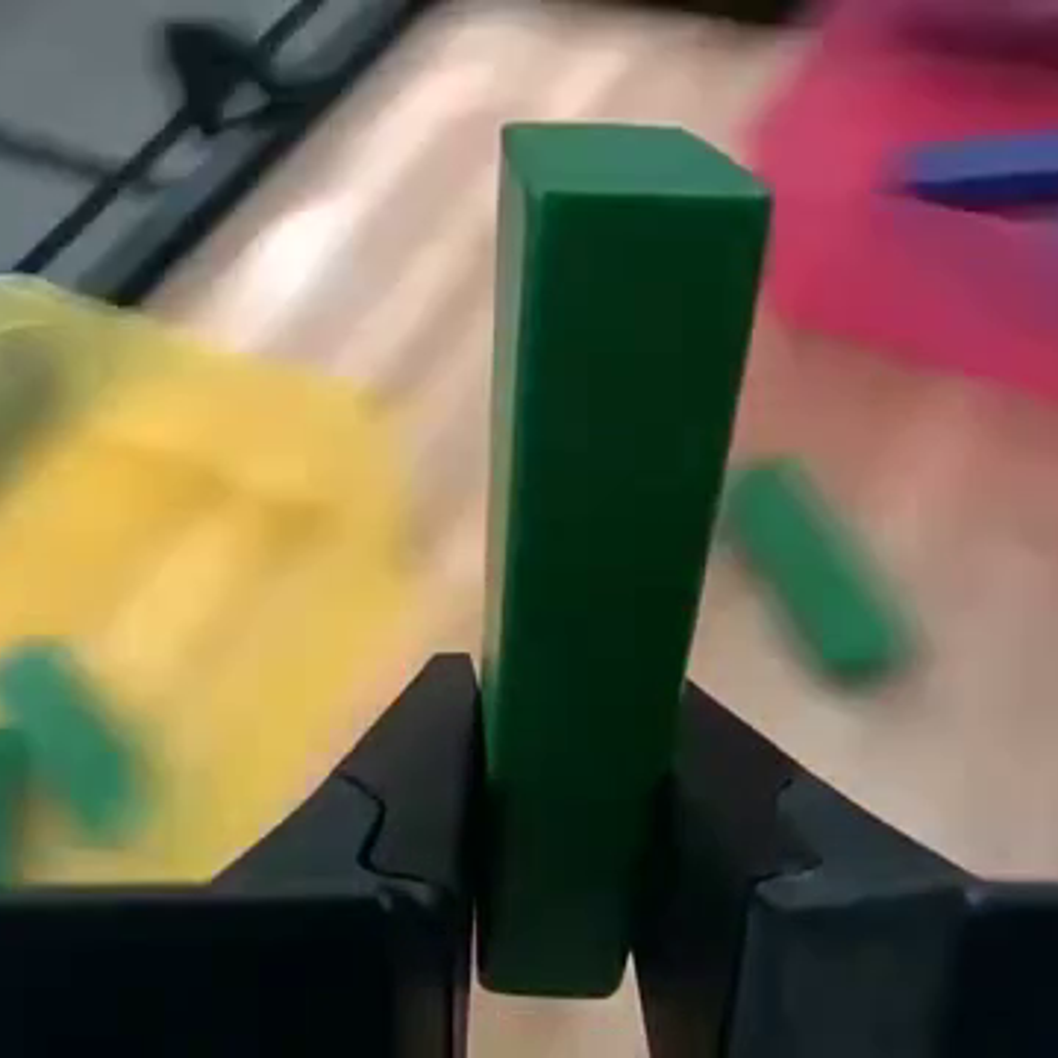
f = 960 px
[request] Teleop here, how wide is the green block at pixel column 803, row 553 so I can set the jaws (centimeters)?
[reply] approximately 2.8 cm
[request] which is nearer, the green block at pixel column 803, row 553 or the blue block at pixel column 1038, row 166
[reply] the green block
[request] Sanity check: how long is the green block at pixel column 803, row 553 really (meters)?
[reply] approximately 0.073 m
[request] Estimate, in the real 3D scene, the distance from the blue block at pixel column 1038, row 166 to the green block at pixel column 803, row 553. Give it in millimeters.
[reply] approximately 185 mm
